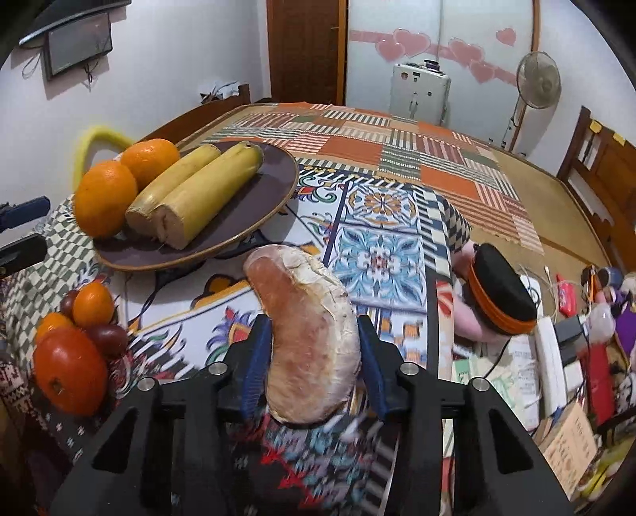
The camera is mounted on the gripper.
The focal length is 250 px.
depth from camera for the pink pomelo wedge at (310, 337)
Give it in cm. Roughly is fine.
10
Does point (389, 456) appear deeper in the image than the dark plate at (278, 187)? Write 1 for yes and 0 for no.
0
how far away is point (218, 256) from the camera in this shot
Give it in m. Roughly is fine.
0.16
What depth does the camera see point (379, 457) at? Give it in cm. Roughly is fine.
8
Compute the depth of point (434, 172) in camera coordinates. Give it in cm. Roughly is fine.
62
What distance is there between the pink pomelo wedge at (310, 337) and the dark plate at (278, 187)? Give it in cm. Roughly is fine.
12
